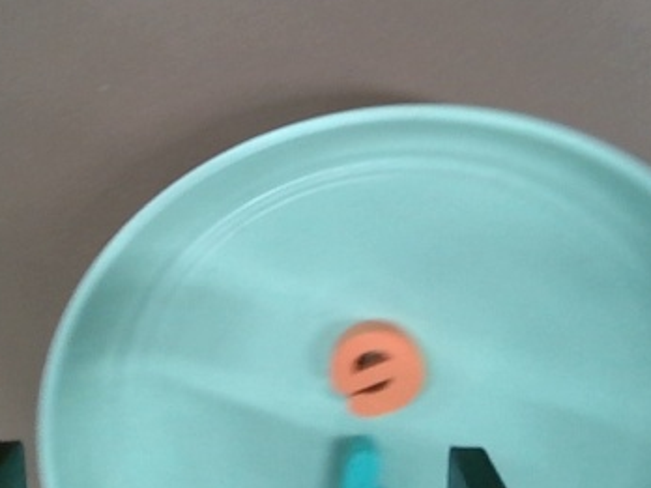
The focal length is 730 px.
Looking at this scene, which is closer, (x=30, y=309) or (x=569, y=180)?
(x=569, y=180)

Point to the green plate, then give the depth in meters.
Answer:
(586, 288), 0.196 meters

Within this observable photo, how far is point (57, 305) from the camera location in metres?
0.21

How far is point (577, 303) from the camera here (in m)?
0.20

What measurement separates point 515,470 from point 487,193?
0.275 feet

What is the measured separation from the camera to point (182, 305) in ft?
0.65

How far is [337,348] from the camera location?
0.668 feet

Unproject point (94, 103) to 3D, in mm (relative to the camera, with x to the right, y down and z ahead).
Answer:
(-64, -39, 194)

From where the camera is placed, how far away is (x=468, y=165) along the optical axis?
18.4 cm

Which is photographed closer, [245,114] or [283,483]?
[245,114]

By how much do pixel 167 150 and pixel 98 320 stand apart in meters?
0.05

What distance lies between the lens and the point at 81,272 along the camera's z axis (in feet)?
0.69

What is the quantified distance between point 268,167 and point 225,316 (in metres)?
0.05

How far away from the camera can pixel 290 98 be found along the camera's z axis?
0.630 feet

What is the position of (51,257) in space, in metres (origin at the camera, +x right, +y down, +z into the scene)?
(-0.080, 0.004, 0.208)

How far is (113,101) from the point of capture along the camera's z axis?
194 millimetres

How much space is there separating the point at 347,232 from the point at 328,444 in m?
0.07

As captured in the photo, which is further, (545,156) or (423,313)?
(423,313)
